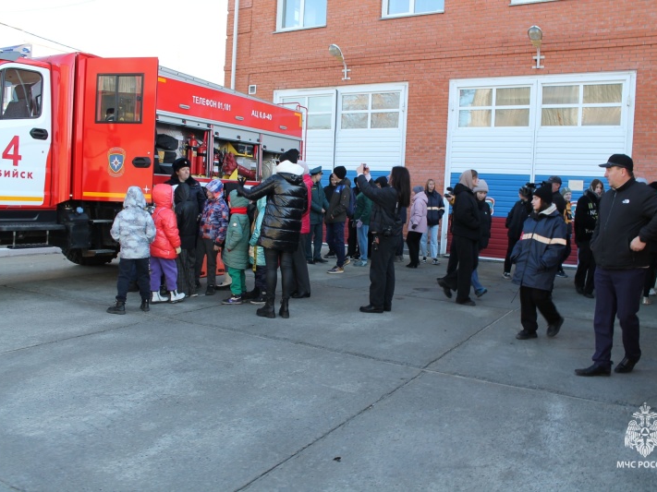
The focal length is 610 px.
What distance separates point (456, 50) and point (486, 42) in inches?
27.3

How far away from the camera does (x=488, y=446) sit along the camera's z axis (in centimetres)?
373

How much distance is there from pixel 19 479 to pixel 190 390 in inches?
59.4

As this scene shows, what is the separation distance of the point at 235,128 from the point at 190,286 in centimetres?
288

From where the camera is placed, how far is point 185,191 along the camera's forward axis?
26.3 feet

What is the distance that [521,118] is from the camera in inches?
519

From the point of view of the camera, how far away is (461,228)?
7.91 m

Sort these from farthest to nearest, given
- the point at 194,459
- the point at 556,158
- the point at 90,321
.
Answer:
the point at 556,158
the point at 90,321
the point at 194,459

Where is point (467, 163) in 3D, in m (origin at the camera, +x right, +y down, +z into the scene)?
(3.14, -1.86, 13.71)

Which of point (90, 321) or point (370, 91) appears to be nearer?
point (90, 321)

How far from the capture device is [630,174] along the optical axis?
5100mm

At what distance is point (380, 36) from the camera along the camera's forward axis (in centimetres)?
1461

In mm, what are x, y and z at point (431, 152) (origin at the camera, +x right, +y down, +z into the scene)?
(2392, -2157, 13997)

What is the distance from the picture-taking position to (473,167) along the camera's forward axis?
13.6m

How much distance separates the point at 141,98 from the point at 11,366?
13.8ft

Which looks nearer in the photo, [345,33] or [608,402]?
[608,402]

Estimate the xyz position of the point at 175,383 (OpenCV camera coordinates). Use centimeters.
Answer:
(-121, 109, 480)

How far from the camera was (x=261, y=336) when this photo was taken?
625cm

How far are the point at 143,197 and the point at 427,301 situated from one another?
400 cm

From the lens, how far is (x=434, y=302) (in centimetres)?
837

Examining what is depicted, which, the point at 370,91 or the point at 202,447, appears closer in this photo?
the point at 202,447

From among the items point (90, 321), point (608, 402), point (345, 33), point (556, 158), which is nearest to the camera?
point (608, 402)

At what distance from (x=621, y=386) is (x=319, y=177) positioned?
7.39 m
